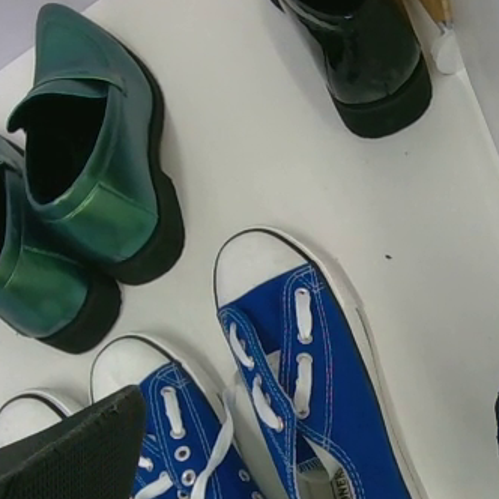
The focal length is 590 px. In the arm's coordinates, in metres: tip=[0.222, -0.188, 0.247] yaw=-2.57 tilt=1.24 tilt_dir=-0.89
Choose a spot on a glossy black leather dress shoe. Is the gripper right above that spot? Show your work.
Glossy black leather dress shoe: at (341, 3)
Where the gripper would land: (440, 474)
Gap right in the image ~ -0.029 m
Gap up in the image ~ 0.285 m
Image right, in the arm's axes = (cos(yaw), sin(yaw)) = (cos(-2.57), sin(-2.57)) = (-0.841, -0.541)
Image up, in the arm's axes = (-sin(yaw), cos(yaw)) = (0.541, -0.841)
Move = gap right * image right + gap up * image up = -0.029 * (-0.841, -0.541) + 0.285 * (0.541, -0.841) = (0.179, -0.224) m
New position = tip + move = (0.222, -0.188) + (0.179, -0.224) = (0.401, -0.412) m
Length of the move = sqrt(0.179**2 + (-0.224)**2) = 0.287 m
Lined up (within 0.02 m)? 0.287 >= 0.02, so no
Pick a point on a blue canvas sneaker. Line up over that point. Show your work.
Blue canvas sneaker: at (289, 308)
Where the gripper would land: (440, 474)
Gap right in the image ~ -0.082 m
Gap up in the image ~ 0.102 m
Image right, in the arm's axes = (cos(yaw), sin(yaw)) = (cos(-2.57), sin(-2.57)) = (-0.841, -0.541)
Image up, in the arm's axes = (-sin(yaw), cos(yaw)) = (0.541, -0.841)
Move = gap right * image right + gap up * image up = -0.082 * (-0.841, -0.541) + 0.102 * (0.541, -0.841) = (0.124, -0.041) m
New position = tip + move = (0.222, -0.188) + (0.124, -0.041) = (0.346, -0.229) m
Length of the move = sqrt(0.124**2 + (-0.041)**2) = 0.131 m
Lined up to begin with (within 0.02 m)? 0.131 >= 0.02, so no
